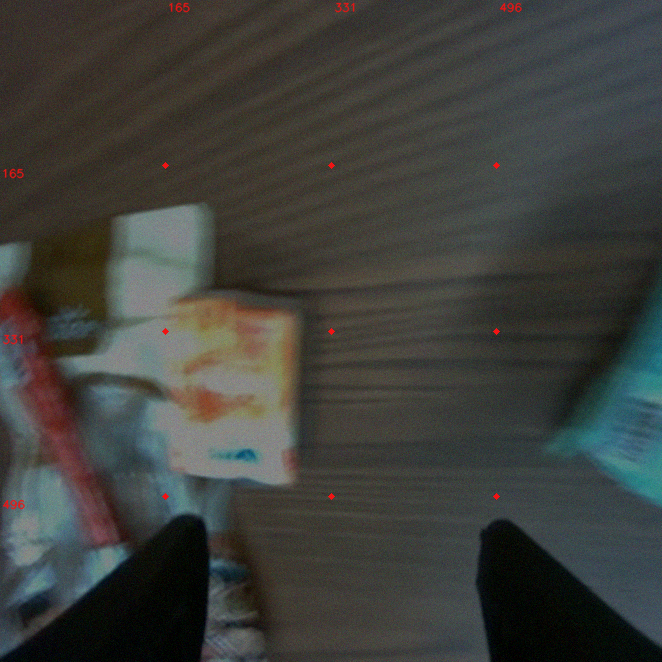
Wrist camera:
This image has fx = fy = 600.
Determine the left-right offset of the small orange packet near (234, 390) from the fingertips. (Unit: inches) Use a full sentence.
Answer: The side-to-side move that centers the gripper on the small orange packet near (234, 390) is 1.8 in left.
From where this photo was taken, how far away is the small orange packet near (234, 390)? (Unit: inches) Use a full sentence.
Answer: Looking through the camera, the small orange packet near (234, 390) is about 9.2 in away.
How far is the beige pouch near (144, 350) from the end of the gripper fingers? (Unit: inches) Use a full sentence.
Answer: Distance from the claw tips to the beige pouch near (144, 350) is estimated at 7.4 in.
